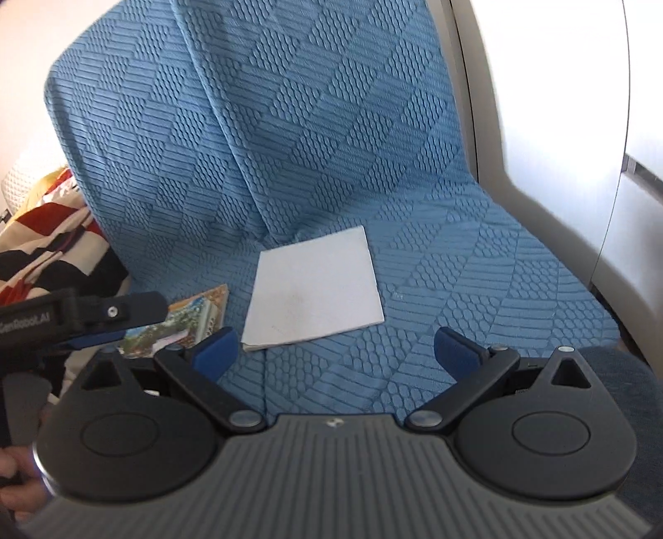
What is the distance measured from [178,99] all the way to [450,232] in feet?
1.460

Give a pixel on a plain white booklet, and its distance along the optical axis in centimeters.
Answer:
[314,290], 38.6 centimeters

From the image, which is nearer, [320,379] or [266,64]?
[320,379]

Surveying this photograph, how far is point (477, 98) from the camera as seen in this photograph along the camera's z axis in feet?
1.495

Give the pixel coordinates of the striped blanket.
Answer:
(45,240)

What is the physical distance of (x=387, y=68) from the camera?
36.8 centimetres

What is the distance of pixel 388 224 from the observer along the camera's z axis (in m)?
0.442

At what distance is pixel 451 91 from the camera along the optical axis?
385mm

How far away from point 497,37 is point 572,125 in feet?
0.581

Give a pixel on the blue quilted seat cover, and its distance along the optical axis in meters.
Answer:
(476,290), 0.314 meters

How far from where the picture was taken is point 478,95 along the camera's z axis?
1.467 ft

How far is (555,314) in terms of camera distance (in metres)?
0.256

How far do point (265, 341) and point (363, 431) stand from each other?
1.002ft

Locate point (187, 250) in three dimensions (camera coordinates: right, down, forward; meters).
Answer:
(-0.282, -0.023, 0.528)

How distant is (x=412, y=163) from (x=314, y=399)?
370 millimetres

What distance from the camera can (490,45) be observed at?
344mm

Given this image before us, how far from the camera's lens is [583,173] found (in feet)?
0.950

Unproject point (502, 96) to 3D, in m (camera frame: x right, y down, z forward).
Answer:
(0.262, -0.265, 0.387)

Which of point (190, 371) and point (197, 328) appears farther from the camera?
point (197, 328)
